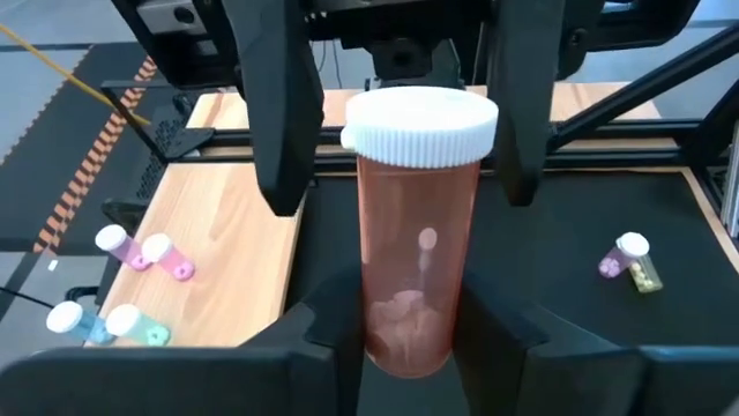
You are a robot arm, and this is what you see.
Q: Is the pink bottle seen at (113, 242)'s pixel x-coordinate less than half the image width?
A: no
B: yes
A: B
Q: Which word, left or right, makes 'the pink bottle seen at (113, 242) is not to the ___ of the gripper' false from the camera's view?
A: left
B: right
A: A
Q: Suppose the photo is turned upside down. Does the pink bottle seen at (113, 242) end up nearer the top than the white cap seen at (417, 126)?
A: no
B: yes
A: B
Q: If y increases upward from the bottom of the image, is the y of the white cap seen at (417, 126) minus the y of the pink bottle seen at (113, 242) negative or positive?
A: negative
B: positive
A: B
